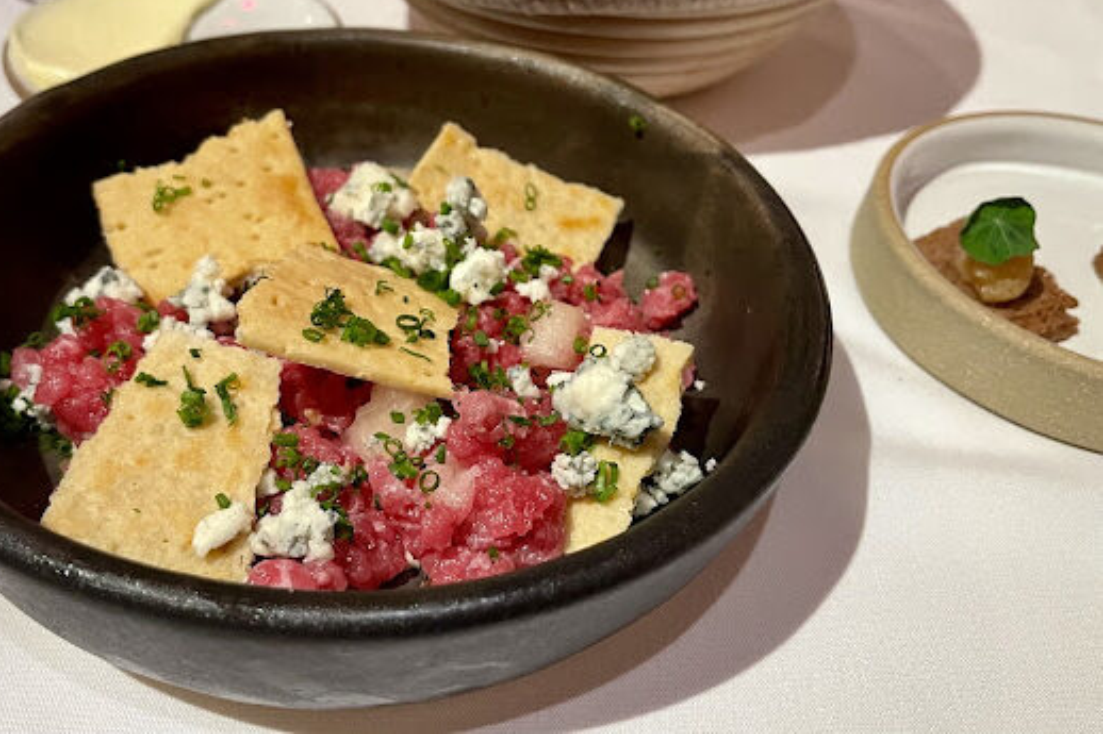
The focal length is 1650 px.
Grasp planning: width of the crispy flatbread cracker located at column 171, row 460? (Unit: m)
0.039 m
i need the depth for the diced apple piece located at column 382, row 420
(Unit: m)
0.344 m
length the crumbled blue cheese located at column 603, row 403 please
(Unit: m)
0.023 m
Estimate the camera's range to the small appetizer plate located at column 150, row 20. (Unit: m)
0.466 m
